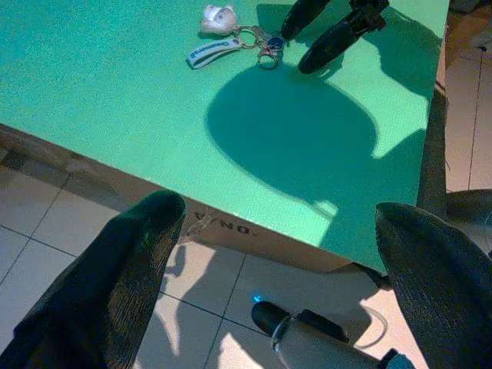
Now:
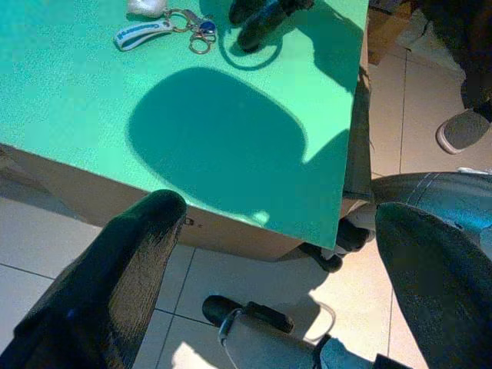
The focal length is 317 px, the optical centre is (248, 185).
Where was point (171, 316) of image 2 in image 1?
[220, 319]
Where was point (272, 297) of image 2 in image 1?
[321, 310]
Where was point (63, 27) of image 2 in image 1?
[142, 47]
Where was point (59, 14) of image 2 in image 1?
[139, 36]
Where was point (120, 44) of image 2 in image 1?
[192, 63]
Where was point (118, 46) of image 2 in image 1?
[190, 64]
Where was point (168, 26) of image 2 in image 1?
[238, 43]
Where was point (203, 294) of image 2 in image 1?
[252, 299]
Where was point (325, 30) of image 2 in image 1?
[396, 42]
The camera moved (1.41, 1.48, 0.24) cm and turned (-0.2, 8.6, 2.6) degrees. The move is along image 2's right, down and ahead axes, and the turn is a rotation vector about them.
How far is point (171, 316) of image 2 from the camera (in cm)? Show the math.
In image 1: (220, 319)
Lens distortion: small
Without the rotation = (220, 319) rotated by (0.2, -8.6, -2.6) degrees = (177, 323)
Parallax in y = 323 - 316 = 7 px, too small to triangulate
Depth ≈ 70.6 cm
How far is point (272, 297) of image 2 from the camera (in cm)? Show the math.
In image 1: (321, 310)
Lens distortion: small
Without the rotation = (321, 310) rotated by (0.2, -8.6, -2.6) degrees = (278, 303)
Parallax in x = 278 - 272 = 6 px, too small to triangulate
Depth ≈ 75.5 cm
